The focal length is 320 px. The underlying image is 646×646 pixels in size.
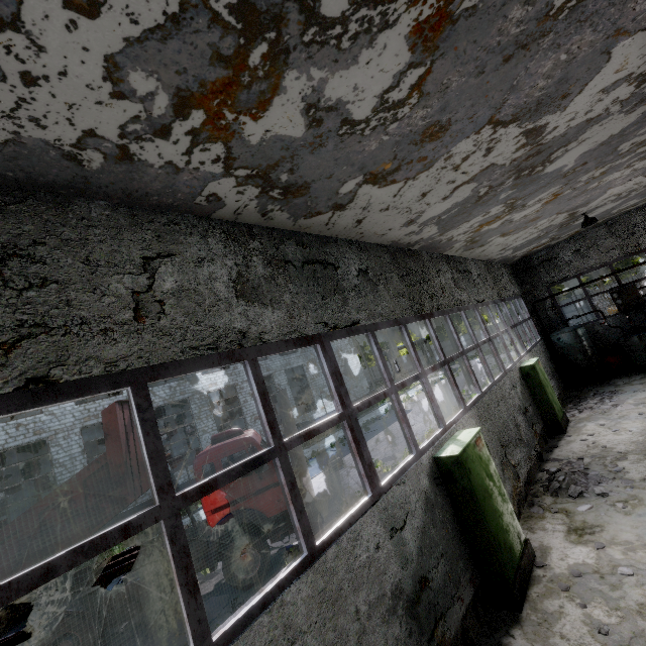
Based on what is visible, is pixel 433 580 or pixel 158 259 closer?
pixel 158 259

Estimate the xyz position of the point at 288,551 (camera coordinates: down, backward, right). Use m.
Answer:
(6.85, -9.67, -1.04)

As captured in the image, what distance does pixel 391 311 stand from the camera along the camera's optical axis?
6695 millimetres

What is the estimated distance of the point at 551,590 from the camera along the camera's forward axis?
5.25 meters

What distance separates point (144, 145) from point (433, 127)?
3.32m

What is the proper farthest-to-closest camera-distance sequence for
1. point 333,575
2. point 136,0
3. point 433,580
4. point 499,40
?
1. point 433,580
2. point 333,575
3. point 499,40
4. point 136,0

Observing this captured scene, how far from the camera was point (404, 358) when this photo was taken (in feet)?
194

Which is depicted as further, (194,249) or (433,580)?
(433,580)

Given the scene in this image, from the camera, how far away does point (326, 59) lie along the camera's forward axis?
2703mm

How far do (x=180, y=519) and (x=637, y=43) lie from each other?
23.7 feet

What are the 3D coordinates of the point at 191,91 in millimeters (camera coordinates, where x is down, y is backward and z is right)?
(-1845, -2572, -1049)

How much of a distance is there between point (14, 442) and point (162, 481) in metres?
23.8

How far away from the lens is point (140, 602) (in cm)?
786

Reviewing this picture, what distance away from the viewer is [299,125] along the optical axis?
10.8 ft

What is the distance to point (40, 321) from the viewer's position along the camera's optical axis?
2629mm

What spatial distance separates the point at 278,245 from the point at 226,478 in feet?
10.8

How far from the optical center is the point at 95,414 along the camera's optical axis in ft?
72.2

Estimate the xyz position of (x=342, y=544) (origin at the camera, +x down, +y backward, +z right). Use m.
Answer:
(2.64, -3.84, 0.23)

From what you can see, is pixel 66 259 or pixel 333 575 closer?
pixel 66 259

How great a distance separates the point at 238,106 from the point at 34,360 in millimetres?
2684

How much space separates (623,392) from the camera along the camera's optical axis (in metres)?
12.8

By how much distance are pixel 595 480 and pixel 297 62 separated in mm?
10283

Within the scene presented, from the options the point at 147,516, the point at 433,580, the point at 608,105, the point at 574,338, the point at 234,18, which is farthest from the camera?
the point at 574,338
